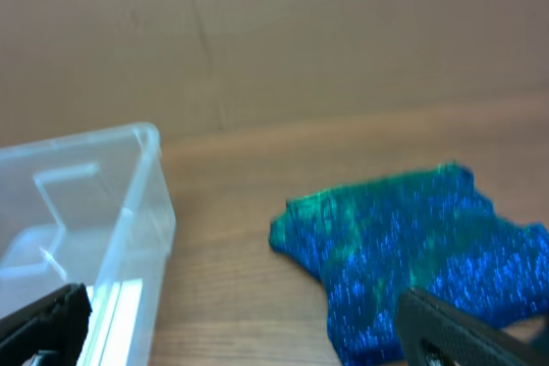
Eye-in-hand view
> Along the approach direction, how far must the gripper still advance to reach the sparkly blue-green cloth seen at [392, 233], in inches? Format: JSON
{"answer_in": 8.2}
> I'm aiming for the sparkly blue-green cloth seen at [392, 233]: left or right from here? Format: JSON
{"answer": "right"}
